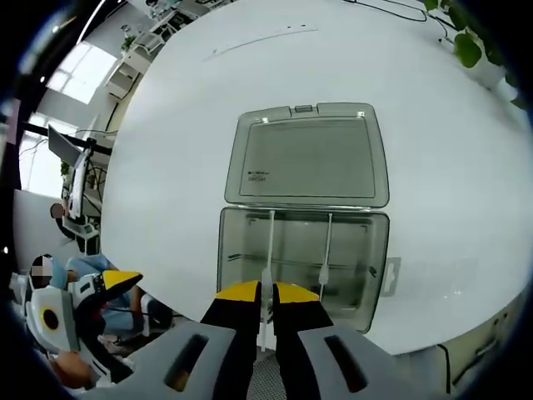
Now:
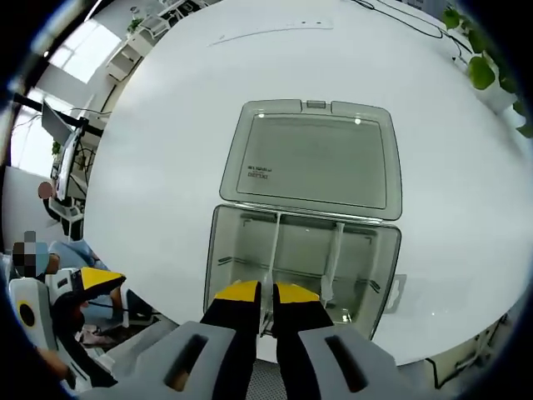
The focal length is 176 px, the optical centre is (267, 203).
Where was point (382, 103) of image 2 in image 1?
[366, 98]
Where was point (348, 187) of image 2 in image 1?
[338, 181]
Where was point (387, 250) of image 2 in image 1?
[380, 235]
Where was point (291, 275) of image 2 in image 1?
[295, 267]
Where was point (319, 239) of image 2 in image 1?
[317, 231]
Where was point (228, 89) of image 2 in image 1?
[225, 101]
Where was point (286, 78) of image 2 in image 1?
[277, 86]
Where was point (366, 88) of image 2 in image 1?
[352, 85]
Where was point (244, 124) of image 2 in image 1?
[242, 133]
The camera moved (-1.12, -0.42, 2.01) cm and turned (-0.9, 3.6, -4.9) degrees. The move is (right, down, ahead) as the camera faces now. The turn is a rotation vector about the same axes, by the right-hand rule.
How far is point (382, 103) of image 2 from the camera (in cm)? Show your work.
Same point in image 1: (366, 98)
Lens distortion: too large to triangulate
Estimated depth ≈ 16.3 cm
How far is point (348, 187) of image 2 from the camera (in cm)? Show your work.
Same point in image 1: (338, 181)
Lens distortion: too large to triangulate
Estimated depth ≈ 14.2 cm
